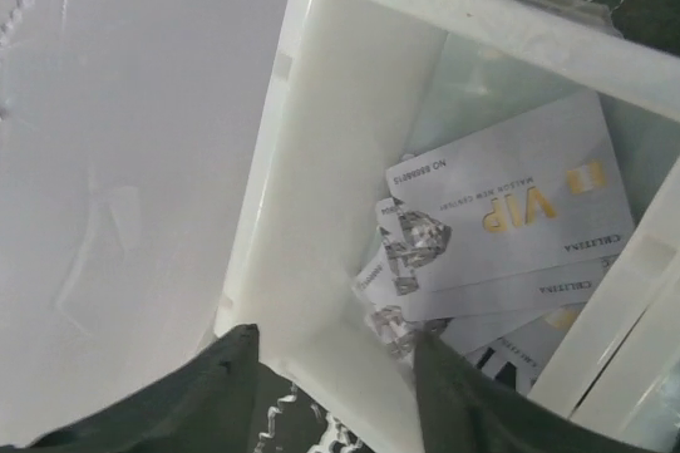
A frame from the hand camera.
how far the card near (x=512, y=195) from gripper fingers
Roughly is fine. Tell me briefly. About 4 inches.
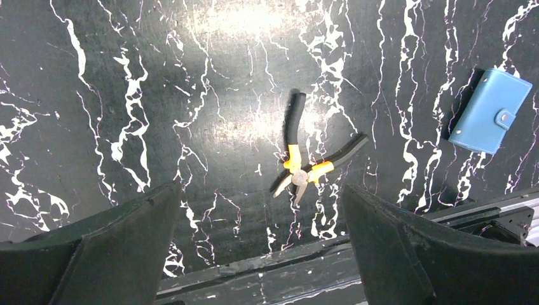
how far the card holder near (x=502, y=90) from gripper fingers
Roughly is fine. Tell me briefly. About 16 inches.
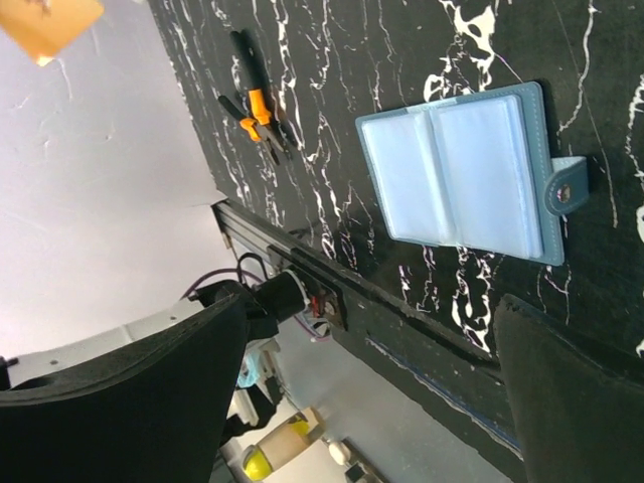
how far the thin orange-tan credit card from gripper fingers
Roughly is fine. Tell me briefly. About 11 inches.
